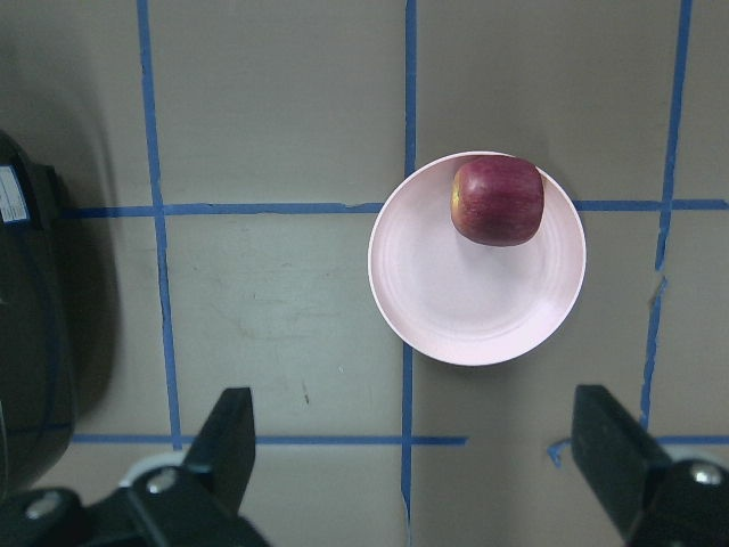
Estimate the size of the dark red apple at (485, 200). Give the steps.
Real size ≈ 7.4 cm
Opposite edges: (451, 200), (543, 200)
Size in the image = 543 - 451 = 92 px
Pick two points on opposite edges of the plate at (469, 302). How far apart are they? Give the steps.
Real size ≈ 19.8 cm
Opposite edges: (376, 221), (576, 297)
Size in the image = sqrt((576 - 376)^2 + (297 - 221)^2) = 214 px
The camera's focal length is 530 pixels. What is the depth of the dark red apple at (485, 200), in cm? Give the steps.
Distance = focal length * real size / size in the image = 530 * 7.4 / 92 = 42.6 cm
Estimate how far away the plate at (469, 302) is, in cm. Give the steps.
Distance = focal length * real size / size in the image = 530 * 19.8 / 214 = 49.0 cm
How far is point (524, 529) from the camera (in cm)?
56.8
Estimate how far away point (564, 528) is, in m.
0.567
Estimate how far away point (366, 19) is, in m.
0.474
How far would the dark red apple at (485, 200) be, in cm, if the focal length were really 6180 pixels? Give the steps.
Distance = focal length * real size / size in the image = 6180 * 7.4 / 92 = 497.1 cm
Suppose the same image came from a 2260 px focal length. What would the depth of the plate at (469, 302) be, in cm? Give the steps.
Distance = focal length * real size / size in the image = 2260 * 19.8 / 214 = 209.1 cm
